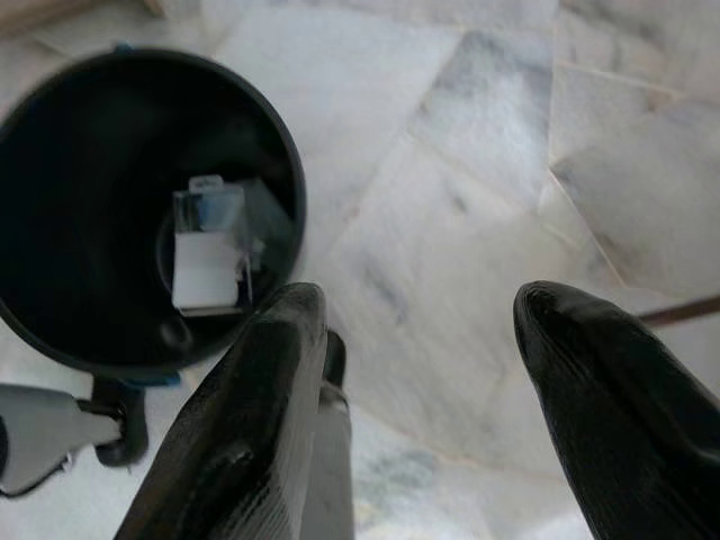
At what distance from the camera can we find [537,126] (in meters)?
0.700

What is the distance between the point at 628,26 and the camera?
0.709 m

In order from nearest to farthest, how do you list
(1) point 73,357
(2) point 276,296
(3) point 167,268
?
(2) point 276,296
(1) point 73,357
(3) point 167,268

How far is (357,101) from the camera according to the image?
2.277ft

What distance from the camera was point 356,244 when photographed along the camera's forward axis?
2.221 feet

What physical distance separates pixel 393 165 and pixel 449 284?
0.194m

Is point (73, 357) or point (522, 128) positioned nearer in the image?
point (73, 357)

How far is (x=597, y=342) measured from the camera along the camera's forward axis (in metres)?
0.068

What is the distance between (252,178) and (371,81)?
0.761ft

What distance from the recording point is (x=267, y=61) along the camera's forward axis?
70.2 centimetres

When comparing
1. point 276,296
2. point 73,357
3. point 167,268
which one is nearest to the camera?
point 276,296

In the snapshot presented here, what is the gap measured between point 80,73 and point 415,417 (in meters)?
0.566

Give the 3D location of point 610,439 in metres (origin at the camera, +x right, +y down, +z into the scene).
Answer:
(0.035, 0.025, 0.065)

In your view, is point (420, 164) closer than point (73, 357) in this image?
No

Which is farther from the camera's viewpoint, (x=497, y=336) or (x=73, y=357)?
(x=497, y=336)

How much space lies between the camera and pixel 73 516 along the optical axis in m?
0.653

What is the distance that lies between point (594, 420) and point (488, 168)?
667mm

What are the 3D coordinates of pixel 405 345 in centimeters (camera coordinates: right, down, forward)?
(6.5, 11.7, 66.5)

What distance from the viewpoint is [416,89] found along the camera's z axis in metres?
0.698

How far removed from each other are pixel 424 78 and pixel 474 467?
0.576 m

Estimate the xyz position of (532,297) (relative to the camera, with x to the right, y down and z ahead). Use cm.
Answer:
(3.3, 0.6, 8.9)

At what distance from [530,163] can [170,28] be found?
600 mm

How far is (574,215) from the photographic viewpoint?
0.694 meters
